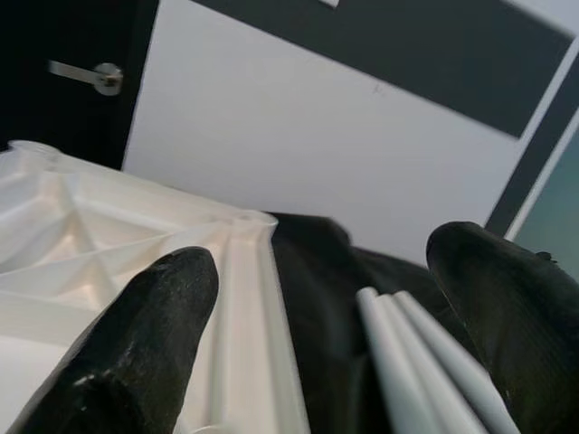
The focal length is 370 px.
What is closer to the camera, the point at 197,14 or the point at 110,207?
the point at 110,207

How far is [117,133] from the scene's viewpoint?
2.224 ft

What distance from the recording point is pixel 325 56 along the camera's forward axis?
676 millimetres

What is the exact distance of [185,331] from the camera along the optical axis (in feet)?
0.260

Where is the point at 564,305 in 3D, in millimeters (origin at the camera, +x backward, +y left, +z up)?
(-61, -45, -14)

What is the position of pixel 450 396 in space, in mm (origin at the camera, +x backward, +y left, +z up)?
(-306, -130, -148)

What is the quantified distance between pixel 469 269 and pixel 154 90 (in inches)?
27.22

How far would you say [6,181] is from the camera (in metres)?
0.416

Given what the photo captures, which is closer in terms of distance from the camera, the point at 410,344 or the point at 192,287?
the point at 192,287

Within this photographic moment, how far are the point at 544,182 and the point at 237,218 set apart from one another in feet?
2.313

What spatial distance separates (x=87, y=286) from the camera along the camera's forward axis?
0.300m

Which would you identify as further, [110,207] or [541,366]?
[110,207]

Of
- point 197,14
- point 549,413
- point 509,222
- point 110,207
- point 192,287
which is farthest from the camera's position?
point 509,222

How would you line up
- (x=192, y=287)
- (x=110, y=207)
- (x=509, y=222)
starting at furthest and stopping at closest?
1. (x=509, y=222)
2. (x=110, y=207)
3. (x=192, y=287)

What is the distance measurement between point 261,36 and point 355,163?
29.9 centimetres

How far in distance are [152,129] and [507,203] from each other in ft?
2.545

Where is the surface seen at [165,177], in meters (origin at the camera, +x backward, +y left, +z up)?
(-0.708, 0.251, 0.079)

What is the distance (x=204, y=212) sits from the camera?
1.781 ft

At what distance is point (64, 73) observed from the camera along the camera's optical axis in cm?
72.4

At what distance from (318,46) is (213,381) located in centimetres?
60.2

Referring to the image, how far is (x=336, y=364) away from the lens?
13.26 inches

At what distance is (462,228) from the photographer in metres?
0.095

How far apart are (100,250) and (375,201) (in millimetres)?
564
